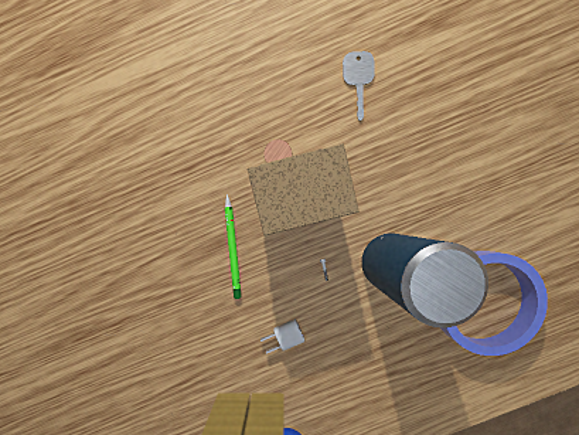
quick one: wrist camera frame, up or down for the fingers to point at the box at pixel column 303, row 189 Up
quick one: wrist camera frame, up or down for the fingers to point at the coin Up
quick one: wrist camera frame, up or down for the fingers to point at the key Up
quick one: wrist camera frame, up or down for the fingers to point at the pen Up
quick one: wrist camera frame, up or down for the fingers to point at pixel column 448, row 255 Up
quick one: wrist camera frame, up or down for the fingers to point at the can Up
